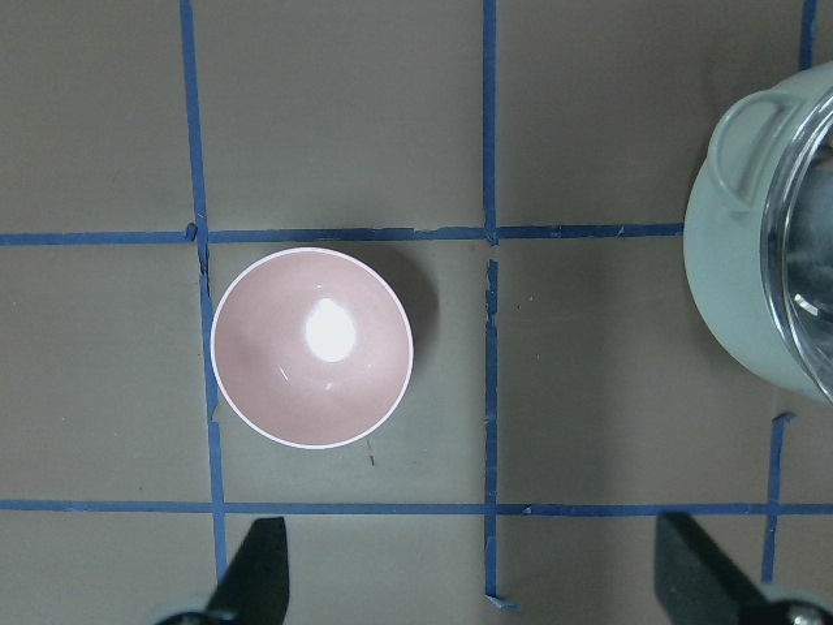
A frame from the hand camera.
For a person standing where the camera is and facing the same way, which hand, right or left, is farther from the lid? left
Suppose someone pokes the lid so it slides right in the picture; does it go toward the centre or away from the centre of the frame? away from the centre
